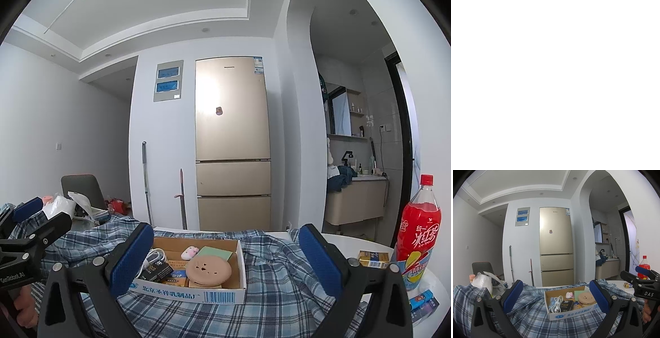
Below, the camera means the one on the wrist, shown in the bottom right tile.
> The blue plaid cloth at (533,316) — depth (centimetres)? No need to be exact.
Maybe 23 centimetres.
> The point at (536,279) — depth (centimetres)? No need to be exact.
Maybe 166 centimetres.
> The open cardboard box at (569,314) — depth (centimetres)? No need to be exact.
Maybe 22 centimetres.
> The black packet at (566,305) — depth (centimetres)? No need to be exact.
Maybe 26 centimetres.
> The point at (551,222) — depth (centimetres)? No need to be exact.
Maybe 118 centimetres.
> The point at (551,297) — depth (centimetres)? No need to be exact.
Maybe 33 centimetres.
